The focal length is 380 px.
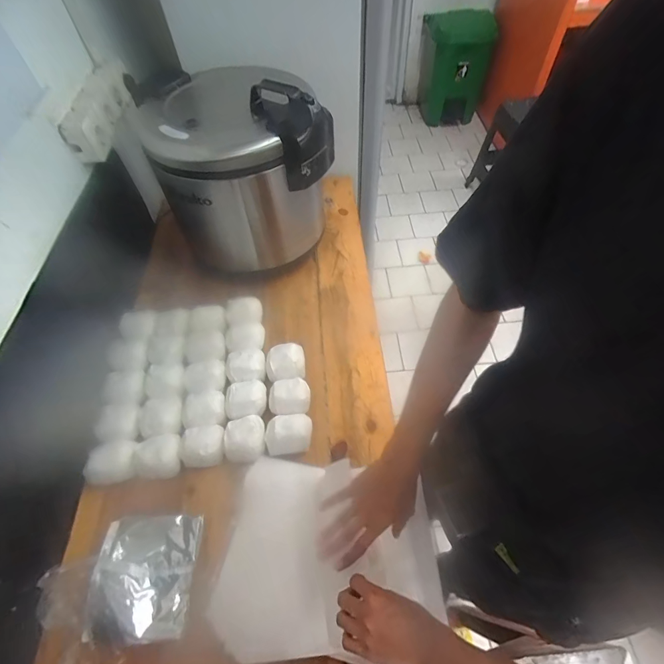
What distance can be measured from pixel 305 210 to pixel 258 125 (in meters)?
0.193

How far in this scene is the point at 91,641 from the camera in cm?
54.4

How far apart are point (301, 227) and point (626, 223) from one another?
60.5 cm

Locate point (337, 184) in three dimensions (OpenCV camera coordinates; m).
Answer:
(0.016, -0.425, 1.092)

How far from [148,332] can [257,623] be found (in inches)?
22.46

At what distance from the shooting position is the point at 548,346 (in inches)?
17.09

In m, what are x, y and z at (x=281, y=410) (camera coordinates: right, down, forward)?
(-0.095, 0.149, 0.716)

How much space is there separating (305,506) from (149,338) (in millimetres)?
476

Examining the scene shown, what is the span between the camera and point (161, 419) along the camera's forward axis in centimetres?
72.8

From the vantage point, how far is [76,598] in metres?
0.559

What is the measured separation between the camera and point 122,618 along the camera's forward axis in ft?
1.825

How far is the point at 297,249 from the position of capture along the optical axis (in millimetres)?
894

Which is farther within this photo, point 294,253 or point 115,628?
point 294,253

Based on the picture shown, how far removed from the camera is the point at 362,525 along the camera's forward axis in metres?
0.556

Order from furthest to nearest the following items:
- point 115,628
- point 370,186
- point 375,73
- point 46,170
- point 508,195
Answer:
point 370,186 → point 375,73 → point 46,170 → point 115,628 → point 508,195

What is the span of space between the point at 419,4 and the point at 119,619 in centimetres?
276.6

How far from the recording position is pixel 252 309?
0.859 m

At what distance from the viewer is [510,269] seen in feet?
1.394

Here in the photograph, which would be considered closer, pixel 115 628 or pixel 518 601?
pixel 518 601

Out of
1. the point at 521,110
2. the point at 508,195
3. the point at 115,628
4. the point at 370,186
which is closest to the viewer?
the point at 508,195

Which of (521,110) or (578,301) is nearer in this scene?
(578,301)

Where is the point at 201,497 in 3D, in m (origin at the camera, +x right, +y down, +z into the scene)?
(-0.228, 0.290, 0.661)

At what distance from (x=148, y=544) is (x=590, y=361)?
0.692 meters
